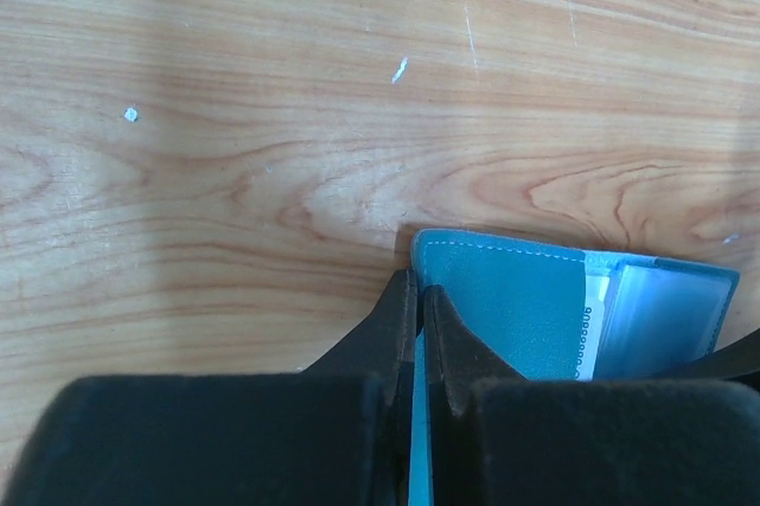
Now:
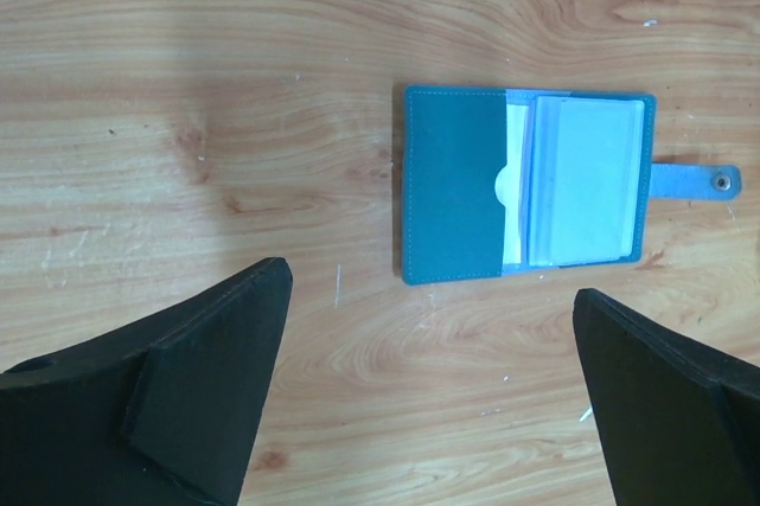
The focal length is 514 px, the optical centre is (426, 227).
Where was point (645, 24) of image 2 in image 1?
[725, 240]
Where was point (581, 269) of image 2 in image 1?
out of view
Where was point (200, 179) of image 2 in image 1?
out of view
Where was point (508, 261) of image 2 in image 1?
out of view
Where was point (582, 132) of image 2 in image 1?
hidden
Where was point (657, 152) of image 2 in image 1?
hidden
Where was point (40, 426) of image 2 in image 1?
on the gripper
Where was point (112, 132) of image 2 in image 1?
out of view
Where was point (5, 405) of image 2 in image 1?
on the gripper
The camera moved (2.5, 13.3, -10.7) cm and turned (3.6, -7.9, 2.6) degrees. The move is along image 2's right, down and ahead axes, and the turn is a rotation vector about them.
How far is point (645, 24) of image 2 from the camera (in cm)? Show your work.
Same point in image 1: (725, 240)
Lens distortion: small
Corrected for the turn = (725, 240) rotated by (-3.6, 7.9, -2.6) degrees = (831, 259)
Disparity in y = 259 − 24 = 235 px
Pixels from centre = 259 − 227 = 32 px
Depth = (focal length × move down − pixels from centre × move ahead) / disparity = (514 × 13.3 − 32 × (-10.7)) / 235 = (6836.2 − (-342.4)) / 235 = 7178.6 / 235 = 30.5 cm
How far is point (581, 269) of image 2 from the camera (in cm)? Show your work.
Same point in image 1: out of view, so can't triangulate
Depth by eye ≈ 32.0 cm
